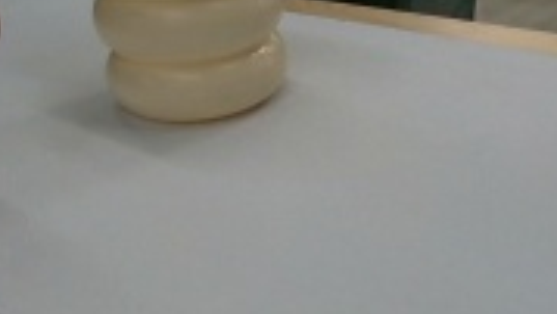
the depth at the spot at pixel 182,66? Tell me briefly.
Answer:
The spot at pixel 182,66 sits 35.7 centimeters from the camera.
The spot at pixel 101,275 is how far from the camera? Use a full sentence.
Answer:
Looking through the camera, the spot at pixel 101,275 is about 25.4 centimeters away.
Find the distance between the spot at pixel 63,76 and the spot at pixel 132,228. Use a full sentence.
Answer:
Measured in 3D, the distance from the spot at pixel 63,76 to the spot at pixel 132,228 is 20.9 centimeters.
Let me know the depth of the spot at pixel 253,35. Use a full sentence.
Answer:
Seen from the camera, the spot at pixel 253,35 lies at a depth of 35.8 centimeters.
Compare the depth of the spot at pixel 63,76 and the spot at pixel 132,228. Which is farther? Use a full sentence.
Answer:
Comparing the spot at pixel 63,76 with the spot at pixel 132,228, the object at greater depth is the spot at pixel 63,76.
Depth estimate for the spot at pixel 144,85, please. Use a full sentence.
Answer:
The z-distance from the camera to the spot at pixel 144,85 is 36.5 centimeters.
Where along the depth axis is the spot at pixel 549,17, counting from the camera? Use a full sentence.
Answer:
The photo places the spot at pixel 549,17 at a depth of 280.8 centimeters.
